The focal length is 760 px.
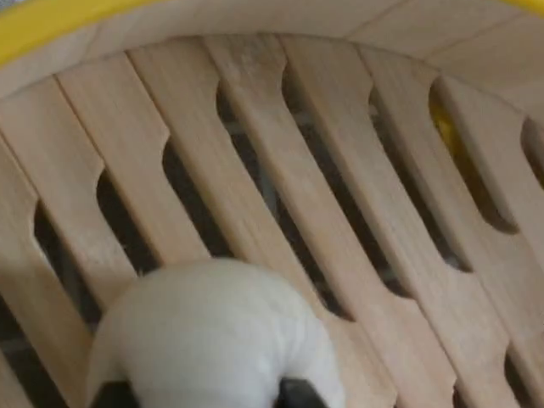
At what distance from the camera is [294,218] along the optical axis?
162 mm

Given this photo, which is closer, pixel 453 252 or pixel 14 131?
pixel 14 131

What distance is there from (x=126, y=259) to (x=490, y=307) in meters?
0.08

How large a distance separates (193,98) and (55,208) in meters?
0.04

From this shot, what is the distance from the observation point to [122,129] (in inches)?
5.82

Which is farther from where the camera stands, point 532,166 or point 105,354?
point 532,166

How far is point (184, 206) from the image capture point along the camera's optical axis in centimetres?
15.5

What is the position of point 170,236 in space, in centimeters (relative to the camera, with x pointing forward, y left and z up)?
(15.0, 2.0, -0.6)

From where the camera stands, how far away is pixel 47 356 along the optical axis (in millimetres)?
138

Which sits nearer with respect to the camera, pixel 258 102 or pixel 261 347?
pixel 261 347

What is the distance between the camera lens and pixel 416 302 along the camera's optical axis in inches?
6.58

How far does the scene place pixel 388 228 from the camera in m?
0.17

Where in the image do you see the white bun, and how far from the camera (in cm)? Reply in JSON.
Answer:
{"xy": [209, 340], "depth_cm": 10.8}

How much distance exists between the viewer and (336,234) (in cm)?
16.3

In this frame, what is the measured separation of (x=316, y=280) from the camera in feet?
0.54

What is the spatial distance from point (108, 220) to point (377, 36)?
67 millimetres

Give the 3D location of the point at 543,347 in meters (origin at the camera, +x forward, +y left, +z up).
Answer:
(0.177, -0.059, -0.032)

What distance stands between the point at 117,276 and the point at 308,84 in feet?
0.18
